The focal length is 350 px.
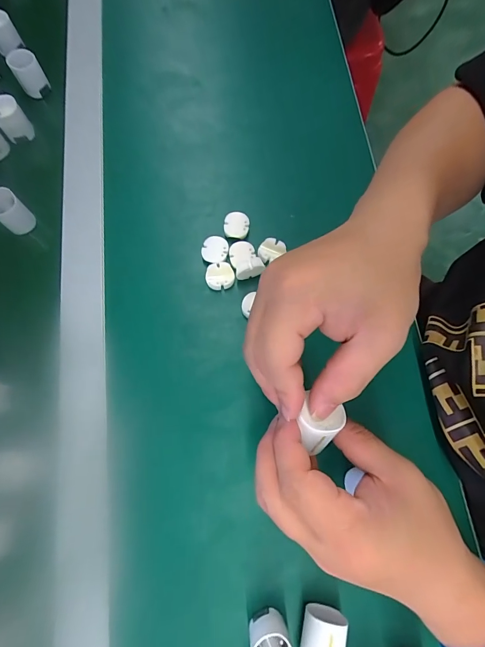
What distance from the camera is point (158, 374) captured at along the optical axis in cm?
30.7

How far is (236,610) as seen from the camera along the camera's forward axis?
0.269m

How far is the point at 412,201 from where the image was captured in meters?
0.220

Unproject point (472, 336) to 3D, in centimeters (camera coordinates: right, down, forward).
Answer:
(18.0, 1.0, 27.0)

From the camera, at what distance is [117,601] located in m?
0.262

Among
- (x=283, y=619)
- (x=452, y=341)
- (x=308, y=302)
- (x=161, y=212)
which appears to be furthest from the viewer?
(x=161, y=212)

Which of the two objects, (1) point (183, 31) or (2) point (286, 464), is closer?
(2) point (286, 464)

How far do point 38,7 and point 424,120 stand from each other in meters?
0.572

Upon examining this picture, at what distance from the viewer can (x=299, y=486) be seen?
0.176 m

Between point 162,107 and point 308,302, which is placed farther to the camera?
point 162,107

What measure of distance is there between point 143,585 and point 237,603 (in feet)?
0.246

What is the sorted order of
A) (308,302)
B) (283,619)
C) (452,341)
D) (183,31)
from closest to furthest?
(308,302)
(283,619)
(452,341)
(183,31)

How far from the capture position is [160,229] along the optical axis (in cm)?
36.1

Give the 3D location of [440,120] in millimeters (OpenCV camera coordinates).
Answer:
(155, -159, 271)

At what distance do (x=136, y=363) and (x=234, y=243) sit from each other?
0.147m

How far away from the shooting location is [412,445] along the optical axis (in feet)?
1.000

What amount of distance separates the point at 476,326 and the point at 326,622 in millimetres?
243

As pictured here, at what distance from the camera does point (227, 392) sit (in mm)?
310

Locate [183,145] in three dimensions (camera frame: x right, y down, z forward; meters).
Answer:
(-0.066, -0.201, 0.392)

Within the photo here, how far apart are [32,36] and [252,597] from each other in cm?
76.5

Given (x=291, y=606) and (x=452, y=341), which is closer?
(x=291, y=606)

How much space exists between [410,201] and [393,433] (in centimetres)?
20.1

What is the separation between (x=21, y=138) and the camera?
37.9cm
